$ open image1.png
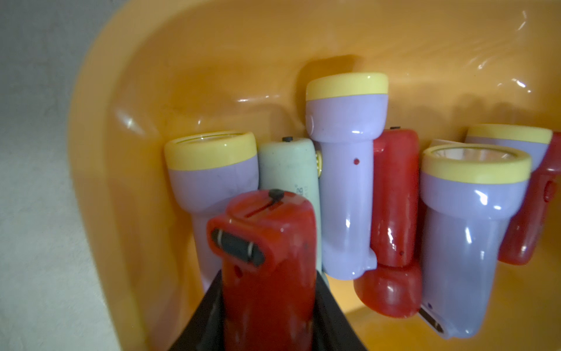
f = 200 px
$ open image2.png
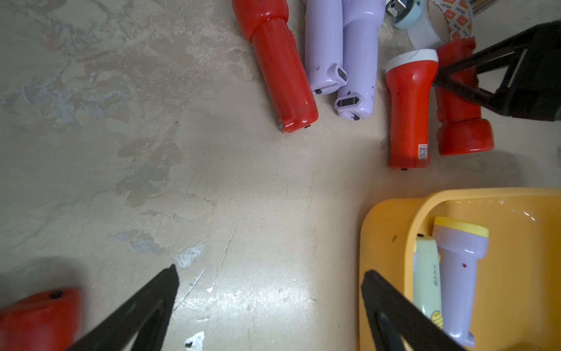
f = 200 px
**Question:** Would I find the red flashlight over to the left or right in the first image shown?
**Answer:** right

